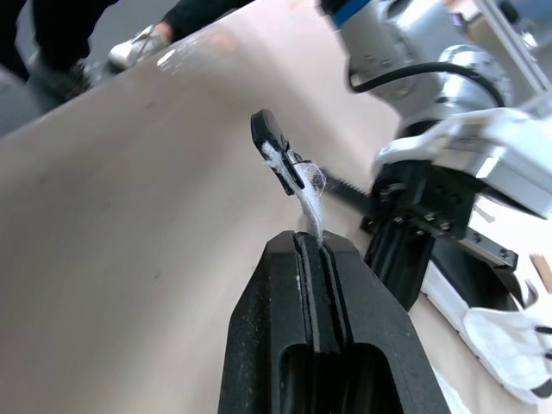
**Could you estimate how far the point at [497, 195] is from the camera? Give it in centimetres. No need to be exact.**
14 centimetres

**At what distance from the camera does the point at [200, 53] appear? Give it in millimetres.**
231 millimetres

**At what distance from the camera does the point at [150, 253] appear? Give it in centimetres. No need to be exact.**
15 centimetres

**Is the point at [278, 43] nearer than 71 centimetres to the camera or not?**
Yes

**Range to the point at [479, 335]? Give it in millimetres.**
278 millimetres

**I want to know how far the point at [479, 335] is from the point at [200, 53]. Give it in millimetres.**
311 millimetres

